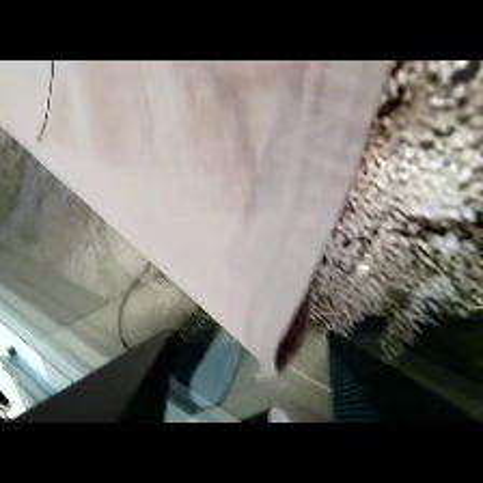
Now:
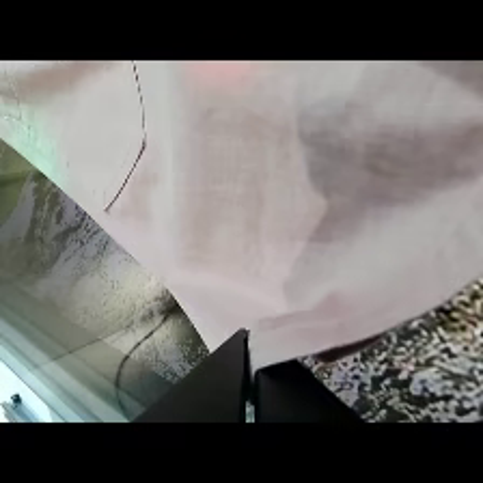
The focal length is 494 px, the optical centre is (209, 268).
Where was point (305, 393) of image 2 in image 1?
on the gripper
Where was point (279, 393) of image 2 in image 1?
on the gripper
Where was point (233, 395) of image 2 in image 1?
on the gripper
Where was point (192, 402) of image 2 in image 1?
on the gripper
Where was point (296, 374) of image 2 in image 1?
on the gripper
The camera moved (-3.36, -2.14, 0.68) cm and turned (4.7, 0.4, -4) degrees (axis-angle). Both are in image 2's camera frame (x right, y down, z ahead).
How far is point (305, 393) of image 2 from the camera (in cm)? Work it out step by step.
Same point in image 1: it moves with the camera, so can't triangulate
Depth by eye ≈ 11.6 cm
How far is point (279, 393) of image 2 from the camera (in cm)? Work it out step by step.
Same point in image 1: it moves with the camera, so can't triangulate
Depth by eye ≈ 11.7 cm
